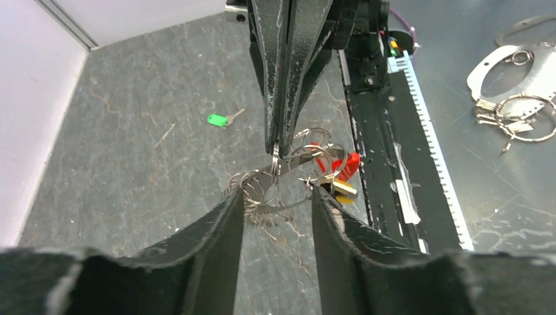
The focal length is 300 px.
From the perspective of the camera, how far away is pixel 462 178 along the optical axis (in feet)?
1.455

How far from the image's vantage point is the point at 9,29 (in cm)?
70.3

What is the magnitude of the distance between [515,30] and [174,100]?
0.699 m

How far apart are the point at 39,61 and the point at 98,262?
96.9cm

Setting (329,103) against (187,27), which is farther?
(187,27)

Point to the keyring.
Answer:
(307, 156)

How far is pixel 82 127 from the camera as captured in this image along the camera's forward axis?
2.402 ft

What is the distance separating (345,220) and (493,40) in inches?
24.56

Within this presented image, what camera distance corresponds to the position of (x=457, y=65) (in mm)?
535

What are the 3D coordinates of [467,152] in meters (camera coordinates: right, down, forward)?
(0.296, -0.008, 0.459)

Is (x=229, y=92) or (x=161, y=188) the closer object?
(x=161, y=188)

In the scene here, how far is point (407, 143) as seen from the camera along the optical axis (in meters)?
0.491

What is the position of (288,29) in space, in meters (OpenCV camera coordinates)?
(0.005, -0.058, 0.134)

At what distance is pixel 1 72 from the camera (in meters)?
0.670

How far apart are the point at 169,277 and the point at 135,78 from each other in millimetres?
826

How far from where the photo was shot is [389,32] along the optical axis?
61.1 centimetres

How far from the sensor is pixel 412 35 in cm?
59.0

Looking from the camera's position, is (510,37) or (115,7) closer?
(510,37)

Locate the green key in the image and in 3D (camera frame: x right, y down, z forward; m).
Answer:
[218,119], at (-0.125, -0.080, 0.626)
